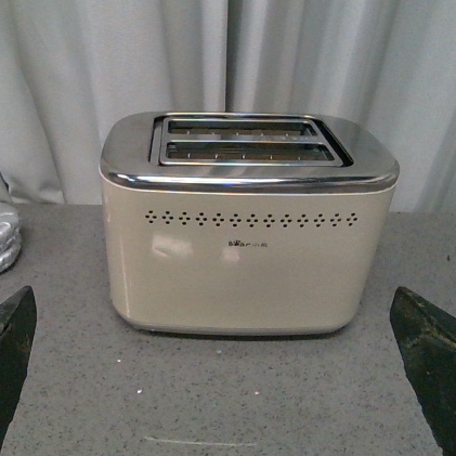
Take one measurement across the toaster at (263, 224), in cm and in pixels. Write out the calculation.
Physical size ≈ 23.6 cm
Edges: (104, 222), (382, 226)
Apparent size = √((382 - 104)² + (226 - 222)²) = 278 px
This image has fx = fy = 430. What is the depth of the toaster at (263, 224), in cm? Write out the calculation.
Depth = focal length × physical size / apparent size = 430 × 23.6 / 278 = 36.5 cm
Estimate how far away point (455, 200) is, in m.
0.657
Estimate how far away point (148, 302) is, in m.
0.401
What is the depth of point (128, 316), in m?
0.417
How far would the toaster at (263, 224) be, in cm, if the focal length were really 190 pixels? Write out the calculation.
Depth = focal length × physical size / apparent size = 190 × 23.6 / 278 = 16.1 cm
